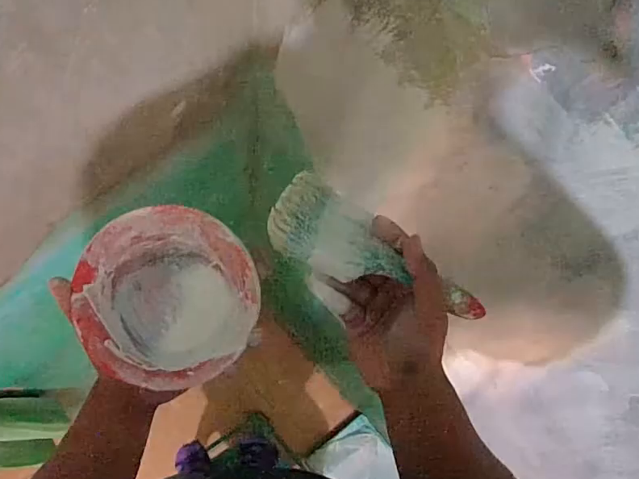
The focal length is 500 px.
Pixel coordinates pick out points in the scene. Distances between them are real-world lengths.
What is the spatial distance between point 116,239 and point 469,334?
561 mm

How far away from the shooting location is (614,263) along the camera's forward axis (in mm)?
400

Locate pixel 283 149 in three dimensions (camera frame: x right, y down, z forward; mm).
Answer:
(-61, -153, 838)

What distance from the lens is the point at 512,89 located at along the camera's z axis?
38.0 centimetres

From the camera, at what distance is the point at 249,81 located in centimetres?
69.0

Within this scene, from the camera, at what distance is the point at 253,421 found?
68.28 inches

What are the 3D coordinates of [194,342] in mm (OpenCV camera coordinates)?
(-99, 86, 392)

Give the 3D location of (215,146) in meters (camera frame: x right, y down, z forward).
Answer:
(-0.172, -0.155, 0.804)

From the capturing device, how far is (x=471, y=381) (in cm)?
81.6

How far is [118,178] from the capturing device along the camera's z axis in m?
0.661

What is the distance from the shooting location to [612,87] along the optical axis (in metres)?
0.305

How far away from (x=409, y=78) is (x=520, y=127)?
0.410 ft

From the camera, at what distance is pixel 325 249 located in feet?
1.170

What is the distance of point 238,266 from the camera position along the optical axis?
40.0cm
